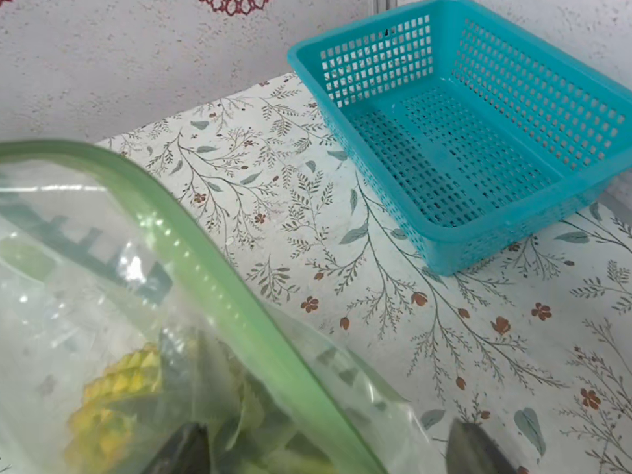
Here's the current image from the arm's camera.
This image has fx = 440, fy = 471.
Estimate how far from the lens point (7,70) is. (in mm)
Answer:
~615 mm.
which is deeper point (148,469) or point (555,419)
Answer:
Point (555,419).
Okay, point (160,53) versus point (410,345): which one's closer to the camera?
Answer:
Point (410,345).
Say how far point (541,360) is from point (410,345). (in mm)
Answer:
~109 mm.
